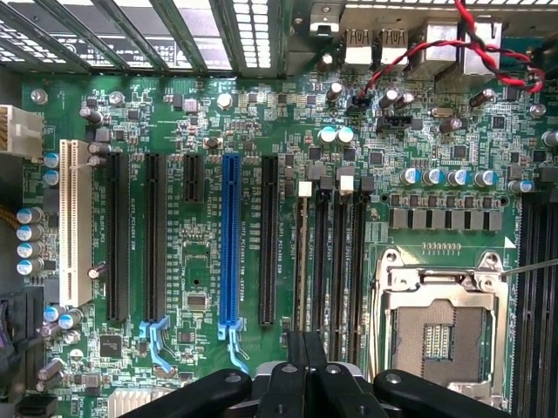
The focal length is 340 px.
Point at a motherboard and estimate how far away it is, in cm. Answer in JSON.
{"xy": [223, 215], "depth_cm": 18.1}
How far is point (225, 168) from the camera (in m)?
0.180
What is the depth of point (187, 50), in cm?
15.8
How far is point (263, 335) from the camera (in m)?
0.194
